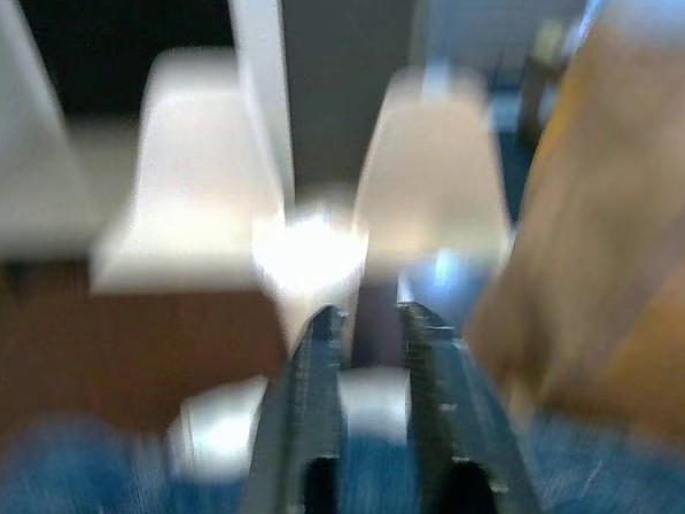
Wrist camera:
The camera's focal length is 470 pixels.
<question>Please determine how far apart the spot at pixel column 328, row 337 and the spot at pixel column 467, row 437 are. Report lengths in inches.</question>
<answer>approx 1.3 in</answer>
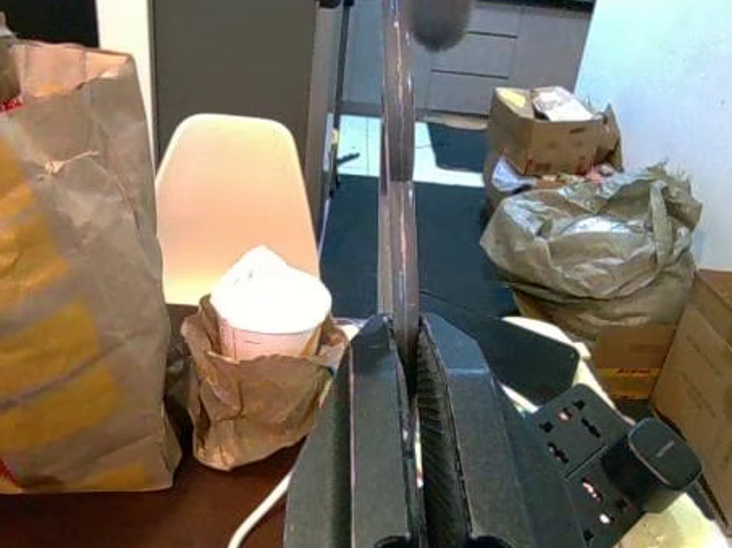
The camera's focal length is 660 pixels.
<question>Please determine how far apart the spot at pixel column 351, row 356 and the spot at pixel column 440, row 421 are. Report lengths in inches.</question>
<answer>approx 0.6 in</answer>
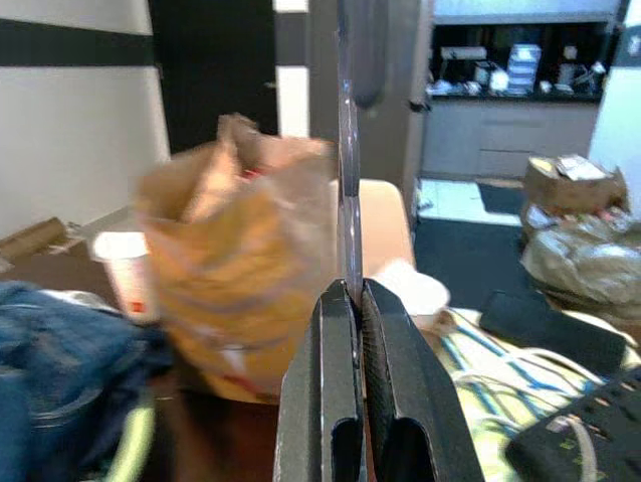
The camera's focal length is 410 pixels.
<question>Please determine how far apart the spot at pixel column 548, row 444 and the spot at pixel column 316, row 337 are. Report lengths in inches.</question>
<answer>approx 13.3 in</answer>
